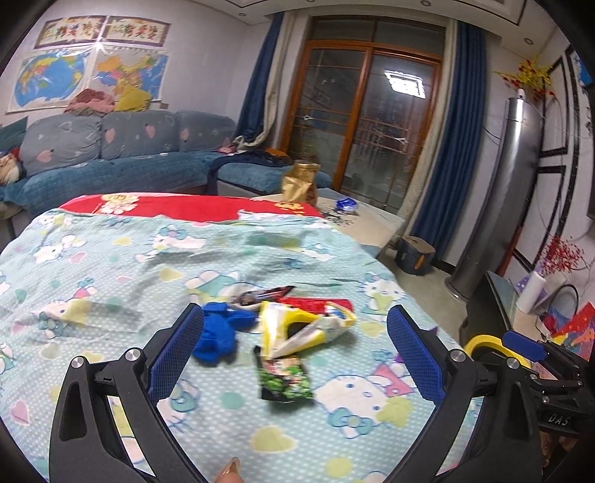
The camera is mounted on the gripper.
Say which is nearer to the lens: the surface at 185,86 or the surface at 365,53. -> The surface at 365,53 is closer.
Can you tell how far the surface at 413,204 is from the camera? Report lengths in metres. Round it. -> I'd estimate 1.9 m.
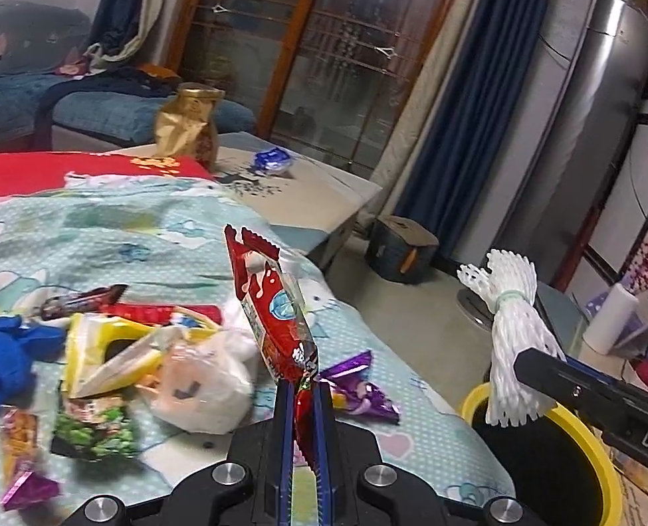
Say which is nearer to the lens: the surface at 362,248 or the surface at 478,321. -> The surface at 478,321 is closer.
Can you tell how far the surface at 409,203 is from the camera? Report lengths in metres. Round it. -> I'd estimate 2.1 m.
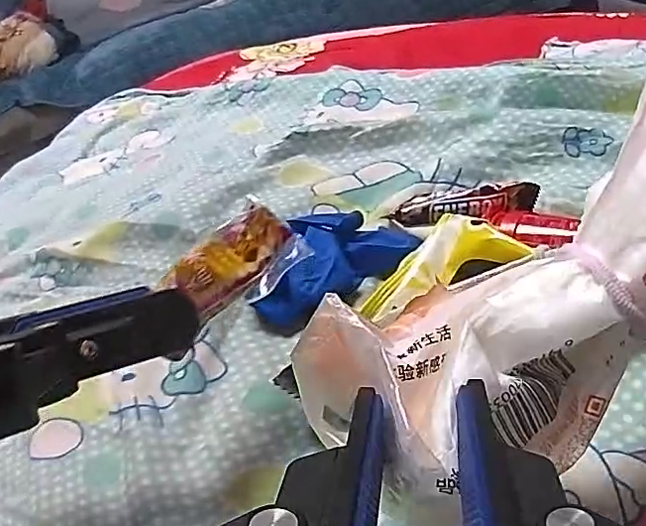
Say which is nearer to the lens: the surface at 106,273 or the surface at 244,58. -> The surface at 106,273 is closer.
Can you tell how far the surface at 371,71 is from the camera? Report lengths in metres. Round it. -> I'd estimate 0.5 m.
